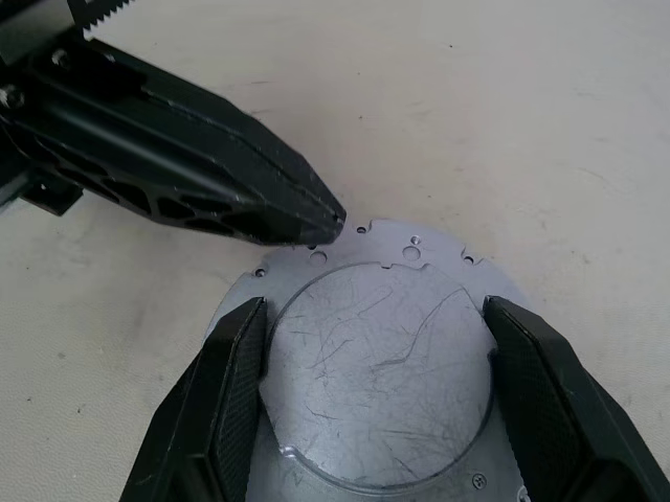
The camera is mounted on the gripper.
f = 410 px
Q1. camera to point (244, 329) longer than camera to point (157, 446)? (yes/no)
A1. yes

Q2. How far from the round silver disc at (381, 367) is point (566, 165)?
A2. Straight-line distance, point (566, 165) to the round silver disc at (381, 367): 14.7 cm.

Q3. Can you tell how far point (38, 291) is from the camera?
A3. The photo places point (38, 291) at a depth of 15.0 cm.

Q4. Please report the distance between the lens and point (472, 441).
A4. The distance between the lens and point (472, 441) is 8.5 cm.

Q5. What's the depth of the round silver disc at (381, 367) in this frame?
A5. The round silver disc at (381, 367) lies at roughly 9.2 cm from the camera.

Q6. Which is further off, point (566, 165) or point (175, 388)?
A6. Measured from the camera, the farther of point (566, 165) and point (175, 388) is point (566, 165).

